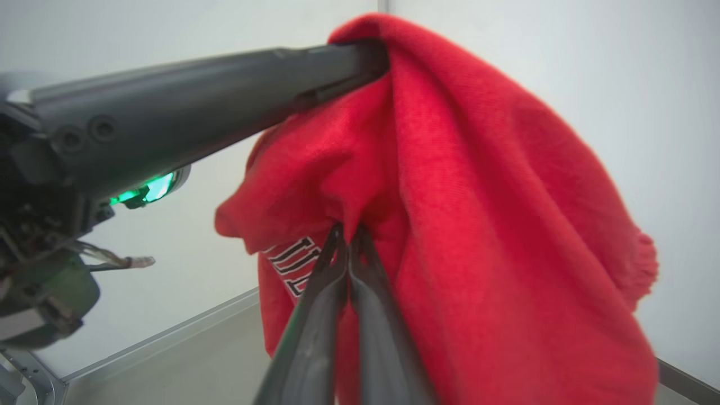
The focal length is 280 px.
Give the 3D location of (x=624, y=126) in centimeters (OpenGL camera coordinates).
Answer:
(43.1, 16.0, -43.6)

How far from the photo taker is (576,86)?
473mm

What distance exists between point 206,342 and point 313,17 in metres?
0.807

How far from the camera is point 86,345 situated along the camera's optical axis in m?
0.573

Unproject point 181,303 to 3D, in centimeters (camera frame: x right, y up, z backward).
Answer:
(-42.8, -18.9, -65.7)

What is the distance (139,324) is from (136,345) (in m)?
0.073

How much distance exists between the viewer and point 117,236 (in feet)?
1.764

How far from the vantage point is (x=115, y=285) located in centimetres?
54.7

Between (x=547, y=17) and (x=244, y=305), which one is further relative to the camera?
(x=244, y=305)

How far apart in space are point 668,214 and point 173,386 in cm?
95.7

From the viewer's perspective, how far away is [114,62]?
0.471 metres

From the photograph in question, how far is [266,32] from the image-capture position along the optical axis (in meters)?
0.600

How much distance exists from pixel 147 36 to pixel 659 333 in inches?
42.69

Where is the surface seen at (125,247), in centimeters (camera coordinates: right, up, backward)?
(-47.8, -4.7, -55.4)

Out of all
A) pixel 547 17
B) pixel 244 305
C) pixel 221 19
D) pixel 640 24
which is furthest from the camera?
pixel 244 305

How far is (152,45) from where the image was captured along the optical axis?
0.495 meters

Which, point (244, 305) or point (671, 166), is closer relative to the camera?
point (671, 166)

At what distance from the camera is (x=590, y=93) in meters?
0.459

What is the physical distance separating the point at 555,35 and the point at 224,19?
24.67 inches

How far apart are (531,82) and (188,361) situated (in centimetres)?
92.6

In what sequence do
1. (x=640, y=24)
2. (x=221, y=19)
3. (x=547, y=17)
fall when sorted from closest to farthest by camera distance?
(x=640, y=24) → (x=547, y=17) → (x=221, y=19)

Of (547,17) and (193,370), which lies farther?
(193,370)

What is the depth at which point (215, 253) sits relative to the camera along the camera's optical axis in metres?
0.662
